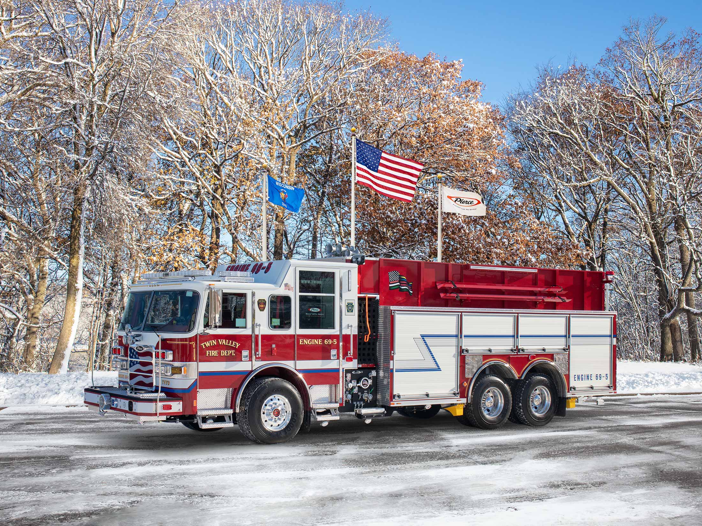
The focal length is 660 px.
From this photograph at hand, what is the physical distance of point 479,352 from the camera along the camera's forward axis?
12221mm

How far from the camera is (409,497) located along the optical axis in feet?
24.4

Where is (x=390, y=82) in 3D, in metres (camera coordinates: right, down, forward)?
(1.77, -8.09, 29.41)

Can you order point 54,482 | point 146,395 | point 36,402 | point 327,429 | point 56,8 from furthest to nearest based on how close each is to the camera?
point 56,8 → point 36,402 → point 327,429 → point 146,395 → point 54,482

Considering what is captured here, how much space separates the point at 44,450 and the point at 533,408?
28.7ft

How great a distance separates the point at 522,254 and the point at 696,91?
11.5 m

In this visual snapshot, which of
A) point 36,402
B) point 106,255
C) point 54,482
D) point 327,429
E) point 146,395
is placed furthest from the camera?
point 106,255

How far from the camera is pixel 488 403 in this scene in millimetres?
12480

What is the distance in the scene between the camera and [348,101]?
28812 millimetres

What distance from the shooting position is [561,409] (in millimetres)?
13347

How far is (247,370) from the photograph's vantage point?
10134 mm

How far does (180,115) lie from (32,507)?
20.0 meters

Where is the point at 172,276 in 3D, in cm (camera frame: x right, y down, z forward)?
(-284, 21, 1043)

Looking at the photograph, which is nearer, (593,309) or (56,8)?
(593,309)

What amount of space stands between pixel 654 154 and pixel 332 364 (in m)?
24.5

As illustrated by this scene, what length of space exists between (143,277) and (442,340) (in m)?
5.30

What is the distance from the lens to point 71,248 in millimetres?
20696

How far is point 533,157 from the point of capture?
1355 inches

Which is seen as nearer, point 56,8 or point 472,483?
point 472,483

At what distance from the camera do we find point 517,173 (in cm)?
3573

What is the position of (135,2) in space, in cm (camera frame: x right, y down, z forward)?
(-722, -873, 2203)

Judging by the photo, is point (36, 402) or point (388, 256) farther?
point (388, 256)

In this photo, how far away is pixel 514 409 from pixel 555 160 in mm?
23583
